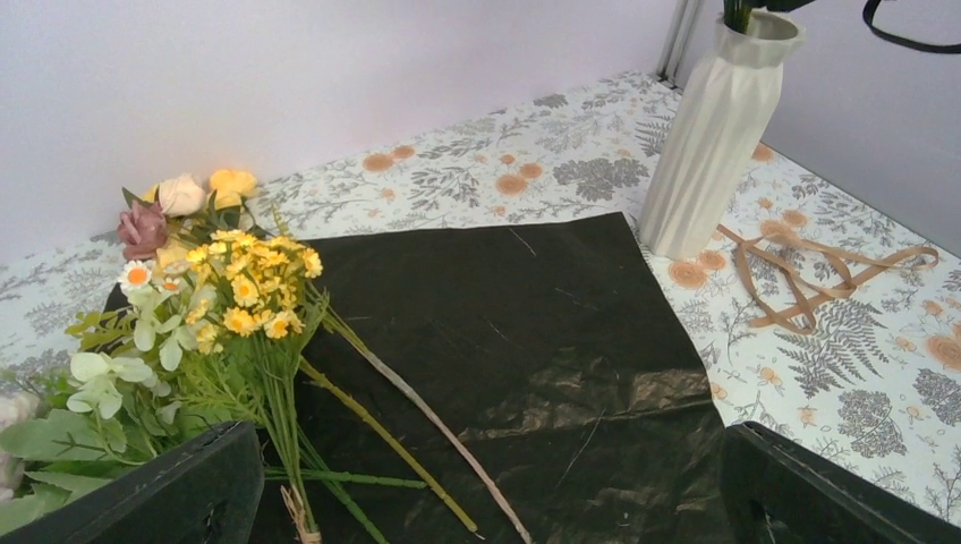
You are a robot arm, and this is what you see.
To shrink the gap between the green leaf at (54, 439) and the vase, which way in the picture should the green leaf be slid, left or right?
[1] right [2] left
1
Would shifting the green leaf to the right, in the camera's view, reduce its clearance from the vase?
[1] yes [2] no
1
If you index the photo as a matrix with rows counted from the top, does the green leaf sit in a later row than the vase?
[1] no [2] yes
2
